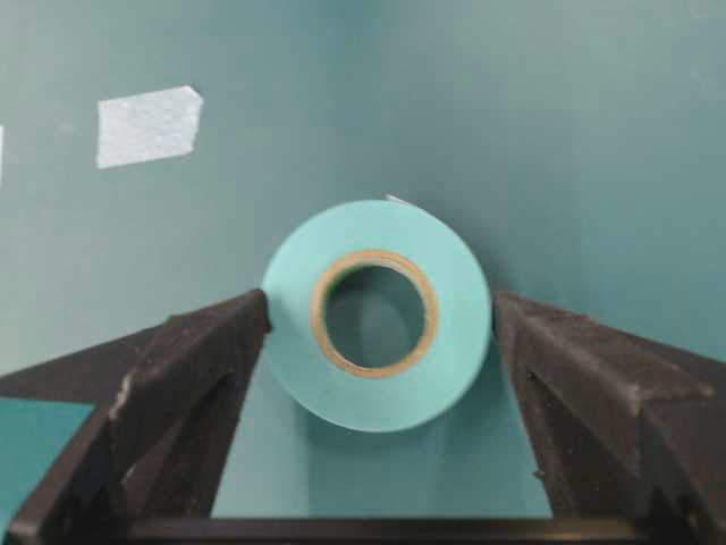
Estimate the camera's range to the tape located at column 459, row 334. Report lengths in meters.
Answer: 0.168 m
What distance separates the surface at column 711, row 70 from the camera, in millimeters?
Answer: 186 mm
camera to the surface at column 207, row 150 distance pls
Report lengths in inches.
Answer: 7.4 in
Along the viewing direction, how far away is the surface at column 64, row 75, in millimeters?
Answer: 190 mm
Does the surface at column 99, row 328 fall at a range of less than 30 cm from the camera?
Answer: yes
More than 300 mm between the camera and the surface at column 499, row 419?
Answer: no
